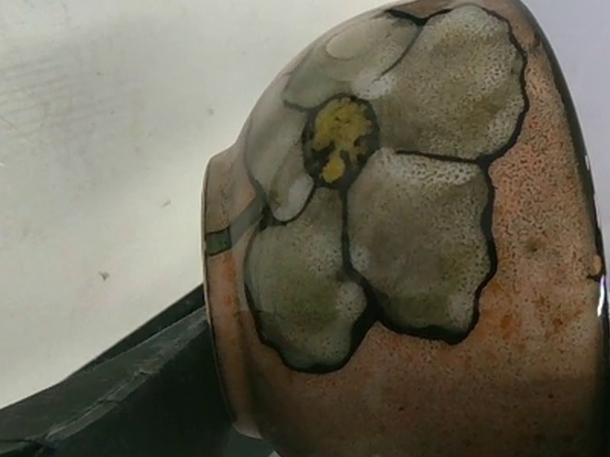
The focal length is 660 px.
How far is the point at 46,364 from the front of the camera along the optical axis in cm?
32.5

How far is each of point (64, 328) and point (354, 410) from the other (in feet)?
0.822

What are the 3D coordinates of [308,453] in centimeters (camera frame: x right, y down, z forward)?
(0.1, 4.0, 11.8)

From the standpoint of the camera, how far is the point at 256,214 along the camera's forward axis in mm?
119

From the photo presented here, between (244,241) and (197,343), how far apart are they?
2.1 centimetres

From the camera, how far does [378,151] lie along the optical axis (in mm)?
107

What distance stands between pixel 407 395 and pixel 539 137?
4.6 centimetres

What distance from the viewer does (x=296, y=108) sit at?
0.394 feet

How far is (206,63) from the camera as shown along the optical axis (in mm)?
375

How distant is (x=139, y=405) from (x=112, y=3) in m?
0.261

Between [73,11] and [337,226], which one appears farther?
[73,11]

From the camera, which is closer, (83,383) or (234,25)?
(83,383)

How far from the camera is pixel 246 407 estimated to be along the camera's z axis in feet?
0.413

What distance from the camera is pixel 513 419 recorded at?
0.100m

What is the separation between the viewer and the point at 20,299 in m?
0.309

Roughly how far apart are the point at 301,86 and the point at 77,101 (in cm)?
21.7

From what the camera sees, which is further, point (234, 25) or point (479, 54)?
point (234, 25)

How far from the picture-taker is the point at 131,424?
98 mm

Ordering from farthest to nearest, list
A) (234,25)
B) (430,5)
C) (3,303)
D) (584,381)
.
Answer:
1. (234,25)
2. (3,303)
3. (430,5)
4. (584,381)

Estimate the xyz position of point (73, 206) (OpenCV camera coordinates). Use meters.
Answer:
(-0.102, -0.010, 0.322)

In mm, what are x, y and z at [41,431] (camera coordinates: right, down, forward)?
(-30, 24, 83)

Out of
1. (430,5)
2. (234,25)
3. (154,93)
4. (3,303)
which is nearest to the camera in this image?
(430,5)

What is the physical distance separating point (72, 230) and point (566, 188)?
26.8cm
